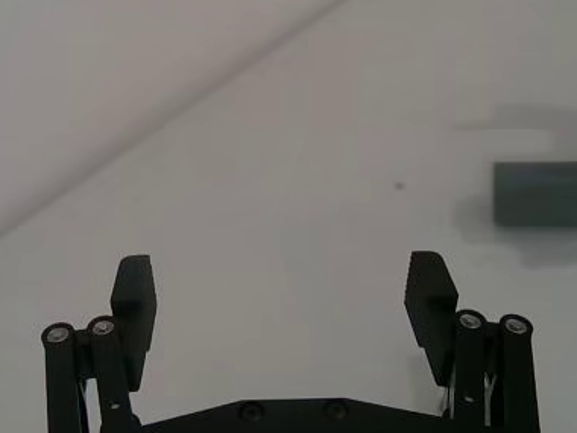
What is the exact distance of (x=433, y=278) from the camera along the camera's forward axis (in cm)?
15.9

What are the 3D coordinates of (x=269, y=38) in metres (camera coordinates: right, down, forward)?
(-0.014, -0.127, 0.425)

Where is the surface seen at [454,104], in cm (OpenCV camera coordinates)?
(9.5, -6.4, 34.4)

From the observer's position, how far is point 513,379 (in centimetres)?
13.4

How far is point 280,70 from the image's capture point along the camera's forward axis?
0.386m

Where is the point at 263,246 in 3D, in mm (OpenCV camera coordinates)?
(-11, 14, 271)

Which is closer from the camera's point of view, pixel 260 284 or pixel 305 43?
pixel 260 284

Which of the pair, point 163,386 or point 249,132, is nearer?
point 163,386

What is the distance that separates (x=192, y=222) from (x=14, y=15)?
0.130m

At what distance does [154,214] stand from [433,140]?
151 mm

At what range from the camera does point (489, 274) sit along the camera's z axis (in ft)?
0.823

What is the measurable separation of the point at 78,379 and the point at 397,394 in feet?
0.387

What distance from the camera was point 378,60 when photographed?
1.268 ft

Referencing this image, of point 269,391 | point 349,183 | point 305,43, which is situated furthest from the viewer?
point 305,43

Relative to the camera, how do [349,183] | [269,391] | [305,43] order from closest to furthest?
[269,391], [349,183], [305,43]

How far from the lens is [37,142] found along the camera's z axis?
308 millimetres

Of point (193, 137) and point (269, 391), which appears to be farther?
point (193, 137)

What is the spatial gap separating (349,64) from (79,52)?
16.8 centimetres

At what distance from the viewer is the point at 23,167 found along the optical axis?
306 mm

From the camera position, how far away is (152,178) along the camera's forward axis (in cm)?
31.1

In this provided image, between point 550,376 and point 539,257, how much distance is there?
5.8cm

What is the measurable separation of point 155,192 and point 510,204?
168 mm

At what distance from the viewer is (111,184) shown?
0.309 metres
